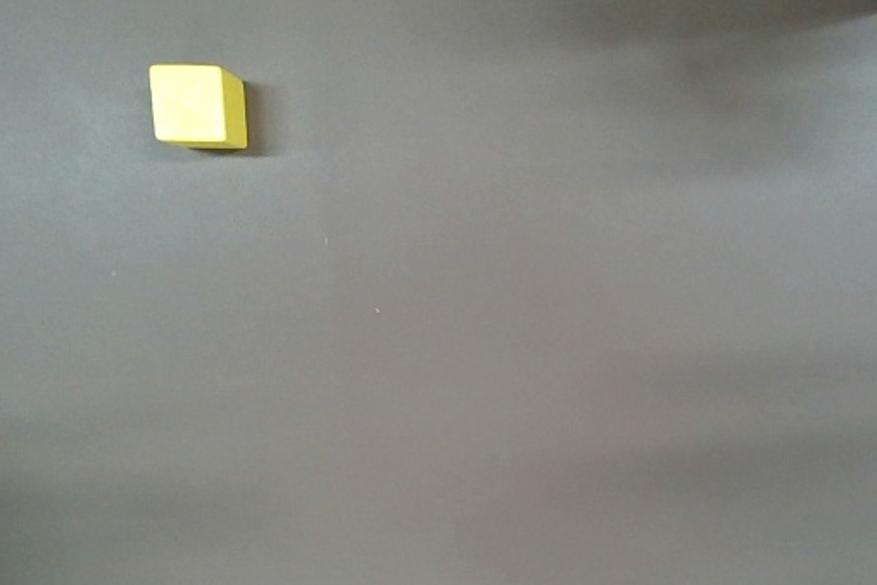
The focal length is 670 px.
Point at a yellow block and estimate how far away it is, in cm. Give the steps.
Position in the image: (197, 99)
Edges: (152, 106), (244, 106)
Size in pixels = 244 - 152 = 92 px
Real size: about 6.1 cm
Depth = focal length * real size / size in pixels = 670 * 6.1 / 92 = 44.4 cm
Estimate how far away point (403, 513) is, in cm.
58.5
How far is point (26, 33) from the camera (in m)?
0.487
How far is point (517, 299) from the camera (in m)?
0.540
